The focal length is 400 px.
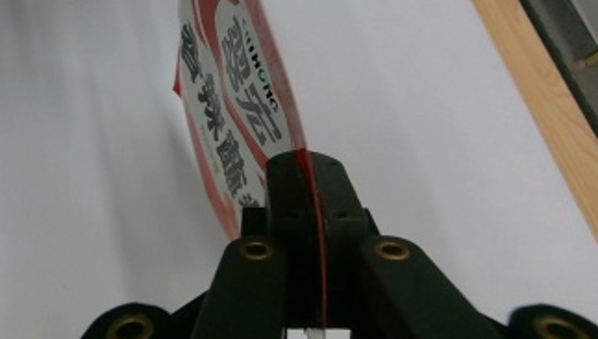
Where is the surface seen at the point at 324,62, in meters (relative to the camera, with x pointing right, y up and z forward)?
(0.023, 0.098, 0.365)

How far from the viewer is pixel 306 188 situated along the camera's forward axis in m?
0.093

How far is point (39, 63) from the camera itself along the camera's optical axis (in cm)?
29.7

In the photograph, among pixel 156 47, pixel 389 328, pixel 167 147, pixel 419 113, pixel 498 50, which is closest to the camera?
pixel 389 328

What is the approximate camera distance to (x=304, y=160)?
97 millimetres

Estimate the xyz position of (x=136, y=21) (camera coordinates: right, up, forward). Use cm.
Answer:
(-14.0, 12.7, 33.1)

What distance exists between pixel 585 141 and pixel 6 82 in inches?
21.24

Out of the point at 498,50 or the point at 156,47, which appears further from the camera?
the point at 498,50

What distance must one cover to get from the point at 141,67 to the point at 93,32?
0.052 metres

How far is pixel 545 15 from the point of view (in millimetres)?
1365

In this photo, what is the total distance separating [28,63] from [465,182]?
14.70 inches

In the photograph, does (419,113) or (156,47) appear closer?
(156,47)

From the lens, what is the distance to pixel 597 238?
0.398 metres

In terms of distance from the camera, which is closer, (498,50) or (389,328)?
(389,328)

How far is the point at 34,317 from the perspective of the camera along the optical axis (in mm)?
245

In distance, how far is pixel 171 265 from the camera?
276 mm

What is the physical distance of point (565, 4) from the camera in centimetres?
131.9

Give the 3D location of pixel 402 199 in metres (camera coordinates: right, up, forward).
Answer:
(0.084, -0.024, 0.340)

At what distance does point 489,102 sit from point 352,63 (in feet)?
0.452

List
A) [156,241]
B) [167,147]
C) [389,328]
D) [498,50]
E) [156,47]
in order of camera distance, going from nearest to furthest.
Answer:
[389,328] < [156,241] < [167,147] < [156,47] < [498,50]

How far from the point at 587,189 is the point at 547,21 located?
1.192 meters

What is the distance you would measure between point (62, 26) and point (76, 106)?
7.5cm

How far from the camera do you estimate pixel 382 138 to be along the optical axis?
0.354 meters
